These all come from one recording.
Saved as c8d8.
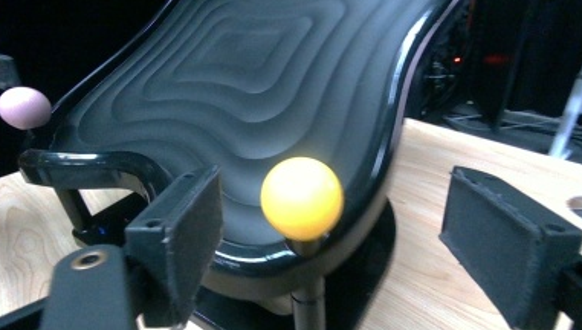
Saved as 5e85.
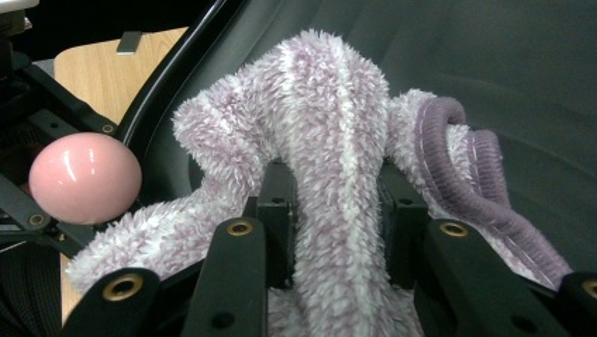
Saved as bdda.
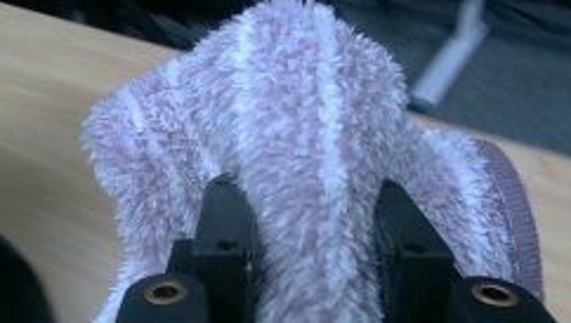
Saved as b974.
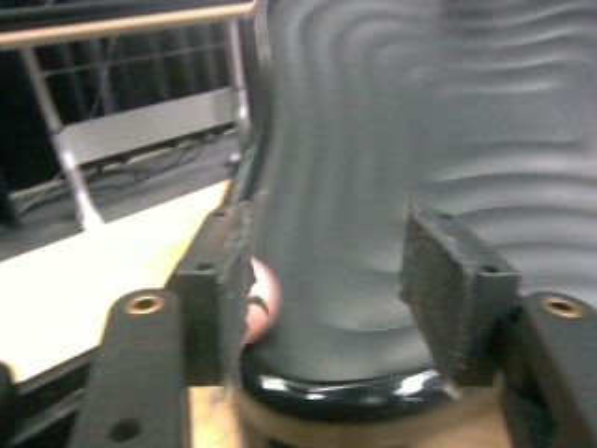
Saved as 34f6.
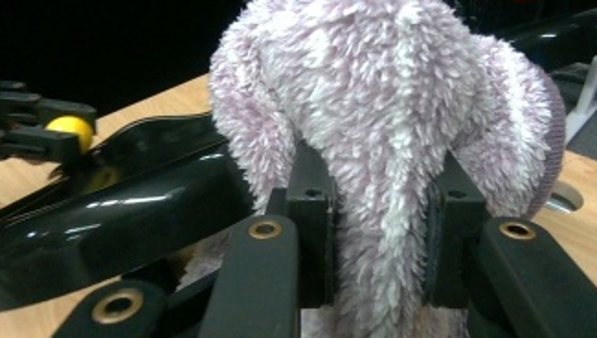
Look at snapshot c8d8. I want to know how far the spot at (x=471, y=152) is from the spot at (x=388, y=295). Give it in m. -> 0.25 m.
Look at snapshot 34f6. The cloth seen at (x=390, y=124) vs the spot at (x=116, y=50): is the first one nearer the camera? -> Yes.
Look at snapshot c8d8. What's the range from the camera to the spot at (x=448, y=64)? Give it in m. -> 1.73 m.
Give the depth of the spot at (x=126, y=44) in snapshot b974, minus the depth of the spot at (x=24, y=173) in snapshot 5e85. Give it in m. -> 1.62 m.
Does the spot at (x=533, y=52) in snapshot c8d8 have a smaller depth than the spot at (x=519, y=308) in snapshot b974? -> No.
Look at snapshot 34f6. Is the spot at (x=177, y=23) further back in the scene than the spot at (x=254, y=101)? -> Yes.
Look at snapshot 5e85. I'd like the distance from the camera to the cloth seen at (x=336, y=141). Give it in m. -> 0.09 m.
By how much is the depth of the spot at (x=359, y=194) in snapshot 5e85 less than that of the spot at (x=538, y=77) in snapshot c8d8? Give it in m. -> 1.67 m.
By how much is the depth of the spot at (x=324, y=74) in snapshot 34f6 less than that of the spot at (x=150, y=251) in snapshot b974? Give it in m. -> 0.31 m.
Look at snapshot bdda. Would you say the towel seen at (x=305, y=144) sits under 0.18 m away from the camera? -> Yes.
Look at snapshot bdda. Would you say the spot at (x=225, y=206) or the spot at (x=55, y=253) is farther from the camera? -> The spot at (x=55, y=253).
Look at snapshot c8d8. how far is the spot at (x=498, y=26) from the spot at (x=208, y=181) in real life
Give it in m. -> 1.83 m.
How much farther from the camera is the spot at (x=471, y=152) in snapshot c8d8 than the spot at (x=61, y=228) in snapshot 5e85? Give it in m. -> 0.26 m.
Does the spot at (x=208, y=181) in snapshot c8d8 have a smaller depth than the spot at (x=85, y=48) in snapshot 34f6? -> Yes.
